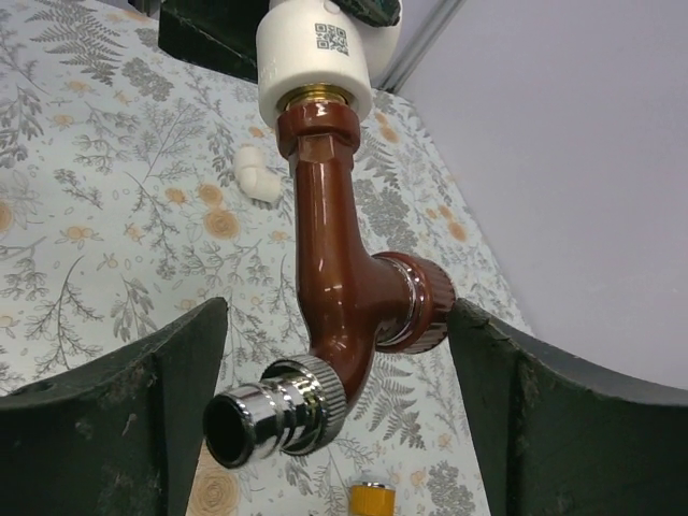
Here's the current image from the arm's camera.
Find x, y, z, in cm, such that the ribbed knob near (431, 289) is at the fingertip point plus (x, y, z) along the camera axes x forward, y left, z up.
(-0.5, -3.3, 0.7)

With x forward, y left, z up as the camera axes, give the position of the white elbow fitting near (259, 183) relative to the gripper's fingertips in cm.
(33.1, 9.2, 10.4)

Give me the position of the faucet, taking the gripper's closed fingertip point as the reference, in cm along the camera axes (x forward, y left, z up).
(-3.0, -0.9, 0.4)

